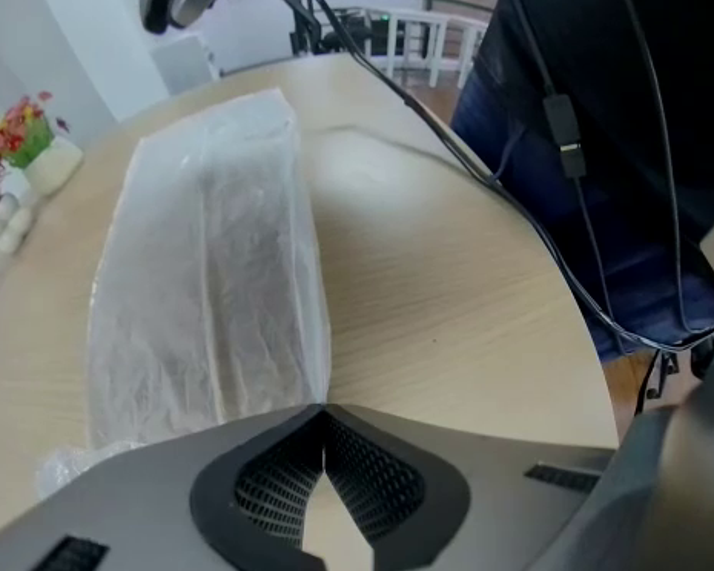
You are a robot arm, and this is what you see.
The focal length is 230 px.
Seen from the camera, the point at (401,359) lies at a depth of 10.9 cm.
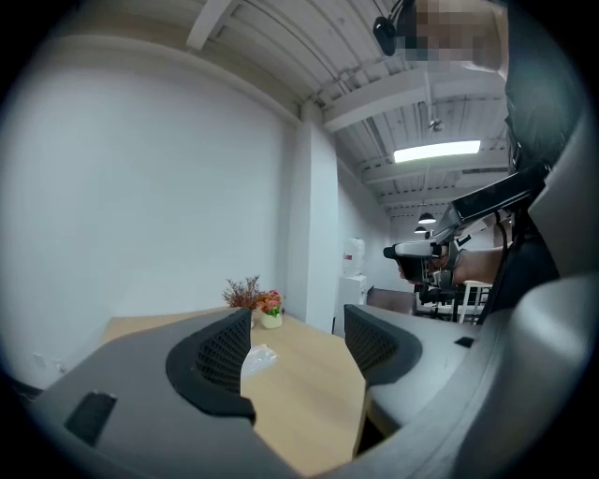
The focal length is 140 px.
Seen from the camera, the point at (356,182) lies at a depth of 287.8 cm.
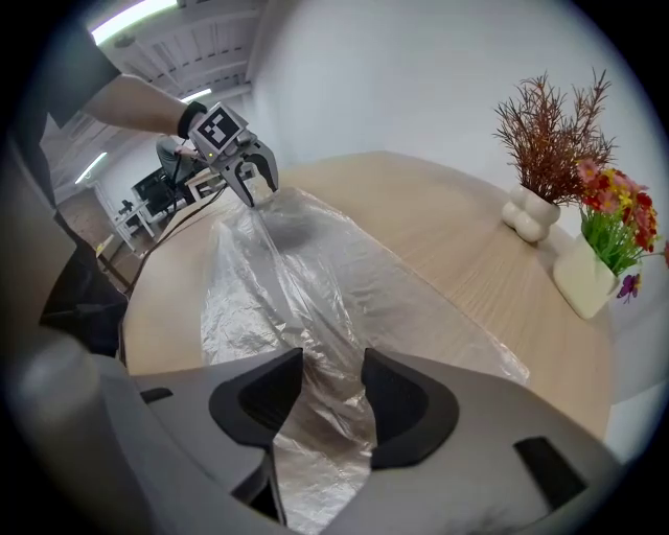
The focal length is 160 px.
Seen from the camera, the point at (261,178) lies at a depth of 48.4 cm.
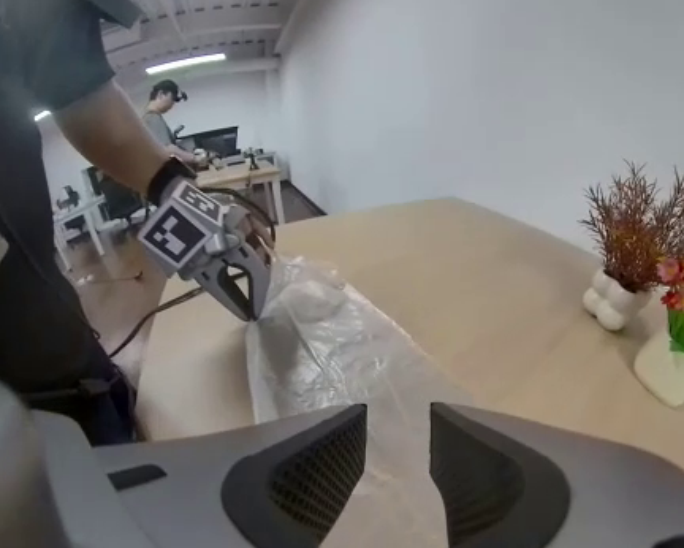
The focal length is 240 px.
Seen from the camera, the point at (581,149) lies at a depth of 41.2 cm.
